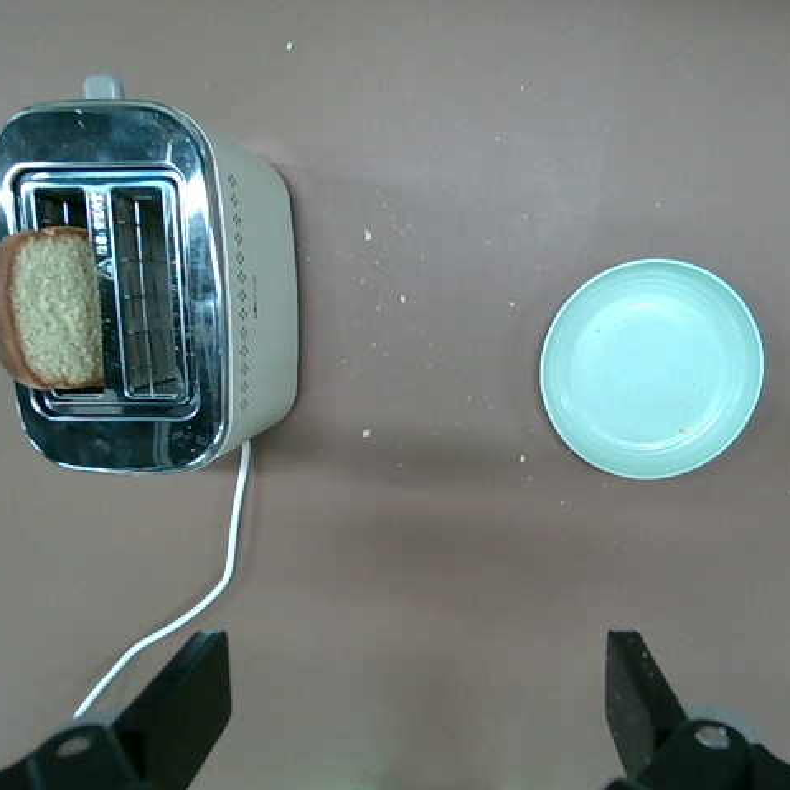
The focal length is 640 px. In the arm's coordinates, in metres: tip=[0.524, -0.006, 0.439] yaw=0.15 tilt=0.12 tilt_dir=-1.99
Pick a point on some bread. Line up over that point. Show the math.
Bread: pixel (43, 287)
Where the gripper would land: (480, 379)
Error right in the image ≈ -0.268 m
Error up in the image ≈ 0.093 m
Image right, in the arm's axes = (cos(yaw), sin(yaw)) = (cos(0.15), sin(0.15)) = (0.989, 0.149)
Image up, in the arm's axes = (-sin(yaw), cos(yaw)) = (-0.149, 0.989)
Move = error right * image right + error up * image up = -0.268 * (0.989, 0.149) + 0.093 * (-0.149, 0.989) = (-0.279, 0.052) m
New position = tip + move = (0.524, -0.006) + (-0.279, 0.052) = (0.245, 0.046) m
Length of the move = sqrt((-0.279)^2 + 0.052^2) = 0.284 m
Lined up to begin with (within 0.02 m)? 0.284 >= 0.02, so no
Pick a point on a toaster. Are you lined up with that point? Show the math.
Toaster: pixel (185, 215)
Where the gripper would land: (480, 379)
Error right in the image ≈ -0.182 m
Error up in the image ≈ 0.137 m
Image right, in the arm's axes = (cos(yaw), sin(yaw)) = (cos(0.15), sin(0.15)) = (0.989, 0.149)
Image up, in the arm's axes = (-sin(yaw), cos(yaw)) = (-0.149, 0.989)
Move = error right * image right + error up * image up = -0.182 * (0.989, 0.149) + 0.137 * (-0.149, 0.989) = (-0.200, 0.108) m
New position = tip + move = (0.524, -0.006) + (-0.200, 0.108) = (0.324, 0.102) m
Length of the move = sqrt((-0.200)^2 + 0.108^2) = 0.227 m
Lined up (within 0.02 m)? 0.227 >= 0.02, so no
